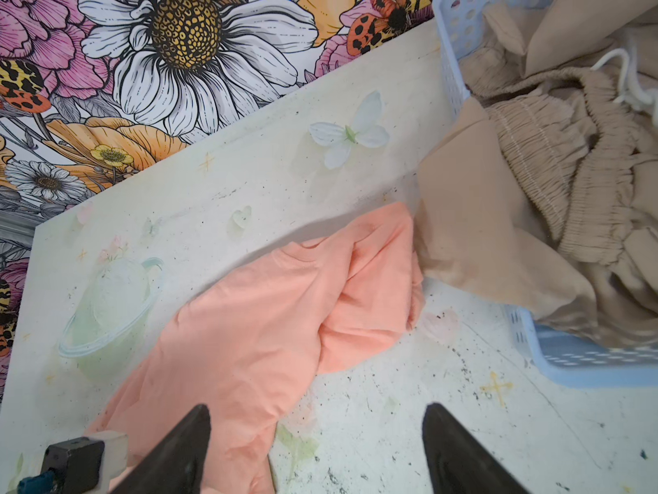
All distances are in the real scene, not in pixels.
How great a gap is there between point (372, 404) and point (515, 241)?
0.193 metres

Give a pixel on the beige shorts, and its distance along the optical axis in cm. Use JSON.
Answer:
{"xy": [570, 201], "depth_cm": 23.3}

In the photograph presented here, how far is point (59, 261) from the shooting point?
555mm

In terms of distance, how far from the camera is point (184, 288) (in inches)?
16.14

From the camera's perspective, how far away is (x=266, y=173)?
0.415 m

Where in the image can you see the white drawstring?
(652, 102)

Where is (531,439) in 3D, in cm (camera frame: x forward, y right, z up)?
(23.1, 16.9, -15.1)

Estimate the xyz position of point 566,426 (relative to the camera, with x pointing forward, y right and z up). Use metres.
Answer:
(0.226, 0.192, -0.136)

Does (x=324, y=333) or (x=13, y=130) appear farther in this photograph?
(x=13, y=130)

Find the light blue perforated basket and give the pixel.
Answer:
[596, 363]

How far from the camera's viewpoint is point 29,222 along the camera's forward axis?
2.061 feet

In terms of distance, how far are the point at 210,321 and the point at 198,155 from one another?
283 mm

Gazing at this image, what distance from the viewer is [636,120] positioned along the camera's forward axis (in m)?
0.228

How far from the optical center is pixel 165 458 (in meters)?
0.065

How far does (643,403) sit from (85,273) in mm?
772

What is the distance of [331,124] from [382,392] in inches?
12.77

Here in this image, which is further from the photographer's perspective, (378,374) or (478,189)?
(378,374)

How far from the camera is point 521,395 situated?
241 mm

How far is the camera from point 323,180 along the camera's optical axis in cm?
37.5

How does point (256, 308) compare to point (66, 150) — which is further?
point (66, 150)
